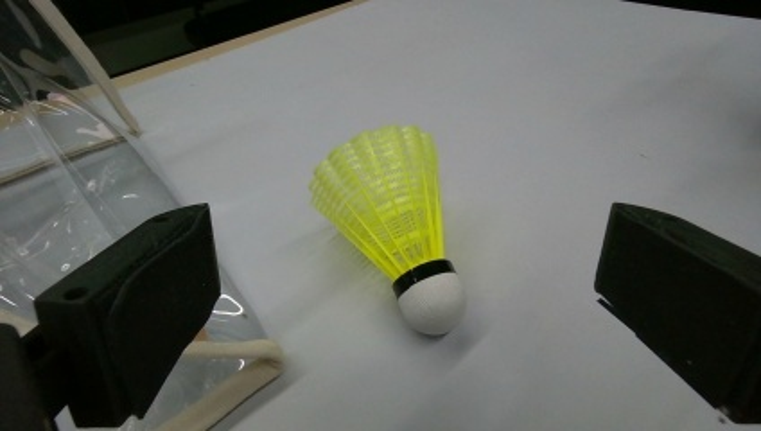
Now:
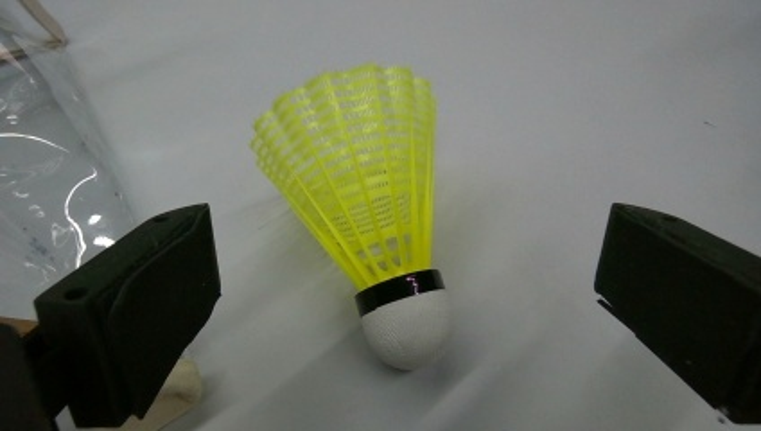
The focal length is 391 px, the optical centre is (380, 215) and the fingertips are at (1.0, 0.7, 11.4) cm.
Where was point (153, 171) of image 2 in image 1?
[225, 218]
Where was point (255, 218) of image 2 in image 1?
[307, 245]
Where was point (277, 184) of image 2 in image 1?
[328, 213]
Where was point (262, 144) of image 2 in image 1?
[319, 184]
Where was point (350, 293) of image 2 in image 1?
[388, 286]
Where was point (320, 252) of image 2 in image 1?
[361, 264]
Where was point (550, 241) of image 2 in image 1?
[533, 245]
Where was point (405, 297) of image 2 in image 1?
[429, 276]
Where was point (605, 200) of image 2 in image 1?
[572, 215]
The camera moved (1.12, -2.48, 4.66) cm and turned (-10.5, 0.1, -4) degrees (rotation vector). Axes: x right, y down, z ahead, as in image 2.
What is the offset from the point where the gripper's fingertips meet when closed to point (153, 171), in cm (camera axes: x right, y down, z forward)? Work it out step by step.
Same point in image 1: (225, 218)
Lens distortion: small
Without the rotation = (225, 218) rotated by (10.5, -0.1, 4) degrees = (224, 135)
Parallax in x = 224 - 153 = 71 px
Pixels from centre = 224 - 380 = -156 px
Depth = (focal length * move right - pixels from centre * move ahead) / parallax = (391 * 1.12 - (-156) * 4.66) / 71 = (437.92 - (-726.96)) / 71 = 1164.88 / 71 = 16.4 cm
Right of the camera ~ -9.7 cm
Down from the camera ~ -1.9 cm
Offset = (right, down, depth) - fingertips = (-9.7, -1.9, 16.4) - (1.0, 0.7, 11.4) = (-10.7, -2.6, 5.0) cm
Between the fingers? no
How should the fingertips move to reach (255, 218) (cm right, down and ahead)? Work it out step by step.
Same point in image 1: (307, 245)
Lens distortion: small
Without the rotation = (307, 245) rotated by (10.5, -0.1, 4) degrees = (307, 168)
Parallax in x = 307 - 255 = 52 px
Pixels from centre = 307 - 380 = -73 px
Depth = (focal length * move right - pixels from centre * move ahead) / parallax = (391 * 1.12 - (-73) * 4.66) / 52 = (437.92 - (-340.18)) / 52 = 778.1 / 52 = 15.0 cm
Right of the camera = (x - centre x) * depth / focal length = (255 - 380) * 15.0 / 391 = -4.8 cm
Down from the camera = (y - centre y) * depth / focal length = (218 - 215) * 15.0 / 391 = 0.1 cm
Offset = (right, down, depth) - fingertips = (-4.8, 0.1, 15.0) - (1.0, 0.7, 11.4) = (-5.8, -0.6, 3.6) cm
Between the fingers? no
